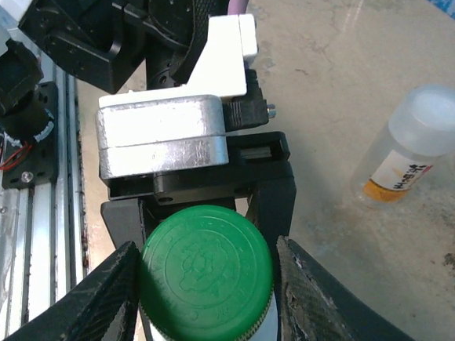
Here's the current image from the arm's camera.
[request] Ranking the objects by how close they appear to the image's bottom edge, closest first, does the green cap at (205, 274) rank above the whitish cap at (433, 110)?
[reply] yes
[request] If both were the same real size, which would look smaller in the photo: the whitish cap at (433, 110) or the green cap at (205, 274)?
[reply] the whitish cap
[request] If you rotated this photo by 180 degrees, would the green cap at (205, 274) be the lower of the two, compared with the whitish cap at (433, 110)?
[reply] no
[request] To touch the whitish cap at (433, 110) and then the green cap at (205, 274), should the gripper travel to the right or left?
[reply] left
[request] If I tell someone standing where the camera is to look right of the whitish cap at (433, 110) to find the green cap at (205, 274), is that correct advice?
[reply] no
